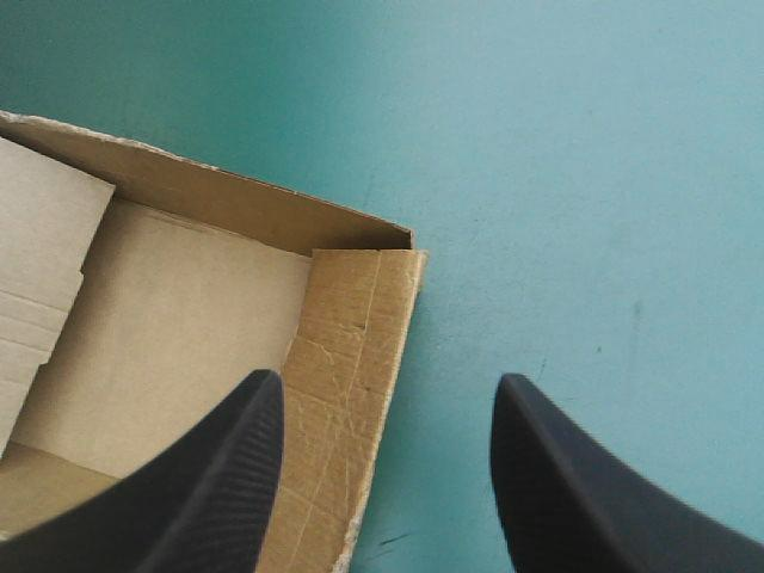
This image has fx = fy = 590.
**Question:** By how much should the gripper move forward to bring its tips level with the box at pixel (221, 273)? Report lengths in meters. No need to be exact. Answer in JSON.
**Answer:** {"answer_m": 0.27}

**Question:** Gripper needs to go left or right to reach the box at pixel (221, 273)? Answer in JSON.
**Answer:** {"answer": "left"}

